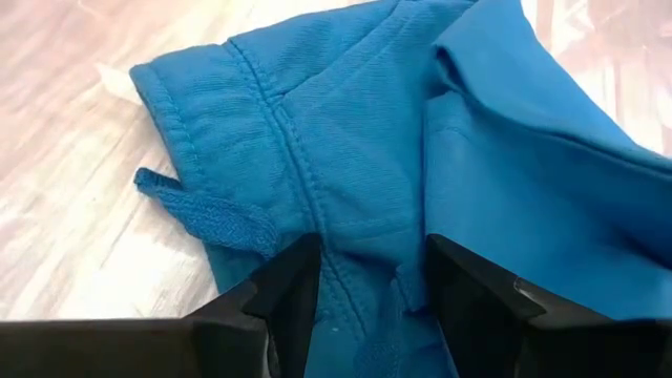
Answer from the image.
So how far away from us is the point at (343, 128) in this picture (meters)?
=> About 0.122 m
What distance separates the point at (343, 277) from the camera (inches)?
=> About 4.3 in
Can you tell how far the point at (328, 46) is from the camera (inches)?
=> About 5.1 in
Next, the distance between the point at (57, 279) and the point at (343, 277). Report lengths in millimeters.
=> About 84 mm
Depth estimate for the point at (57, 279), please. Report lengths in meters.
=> About 0.097 m
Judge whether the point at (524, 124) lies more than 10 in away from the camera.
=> No
